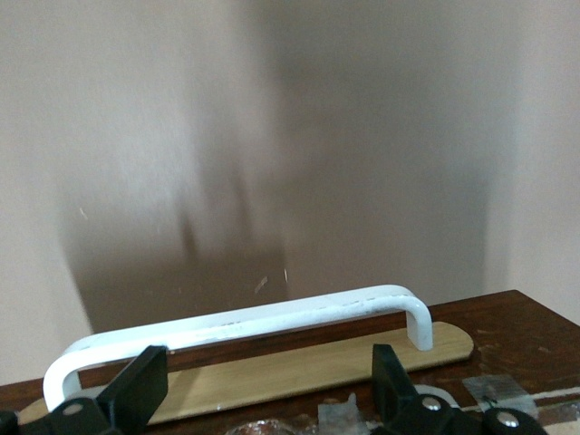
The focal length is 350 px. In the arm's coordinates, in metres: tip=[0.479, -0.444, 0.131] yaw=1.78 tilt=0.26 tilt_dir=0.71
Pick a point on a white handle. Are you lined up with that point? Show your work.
White handle: pixel (244, 332)
Going straight down, the gripper lands at: (259, 245)
Gap right in the image ≈ -0.011 m
Gap up in the image ≈ 0.018 m, ignoring height (the point only appears below the landing spot because of the viewpoint)
Image right, in the arm's axes = (cos(yaw), sin(yaw)) = (cos(1.78), sin(1.78)) = (-0.208, 0.978)
Image up, in the arm's axes = (-sin(yaw), cos(yaw)) = (-0.978, -0.208)
Move = gap right × image right + gap up × image up = -0.011 × (-0.208, 0.978) + 0.018 × (-0.978, -0.208) = (-0.015, -0.015) m
Target = tip + move = (0.479, -0.444) + (-0.015, -0.015) = (0.464, -0.459) m
Length of the move = √((-0.015)² + (-0.015)²) = 0.021 m
Lined up (within 0.02 m)? 0.021 ≥ 0.02, so no
